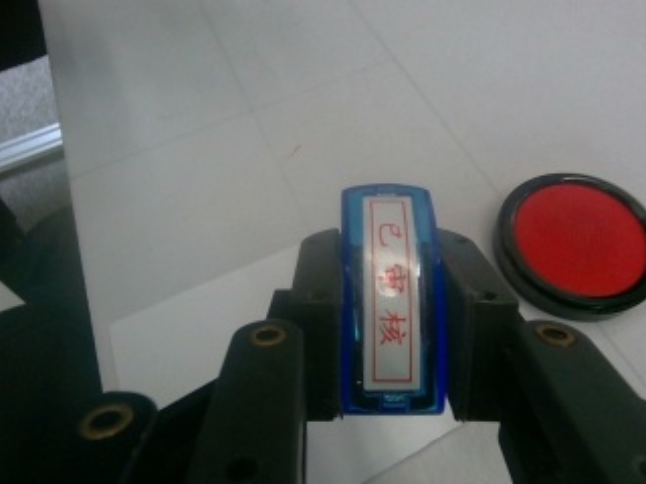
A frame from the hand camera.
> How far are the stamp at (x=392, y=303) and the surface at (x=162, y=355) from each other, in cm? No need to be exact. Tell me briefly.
Straight line: 14 cm.
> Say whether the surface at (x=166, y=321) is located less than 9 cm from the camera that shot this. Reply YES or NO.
NO
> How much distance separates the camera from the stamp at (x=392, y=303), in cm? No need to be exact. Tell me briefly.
Roughly 8 cm.
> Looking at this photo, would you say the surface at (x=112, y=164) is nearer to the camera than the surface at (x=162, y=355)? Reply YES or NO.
NO
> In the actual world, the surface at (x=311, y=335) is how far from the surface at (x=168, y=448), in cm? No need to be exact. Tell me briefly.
3 cm or so.
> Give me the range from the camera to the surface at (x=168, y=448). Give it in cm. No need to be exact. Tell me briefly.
About 6 cm from the camera.
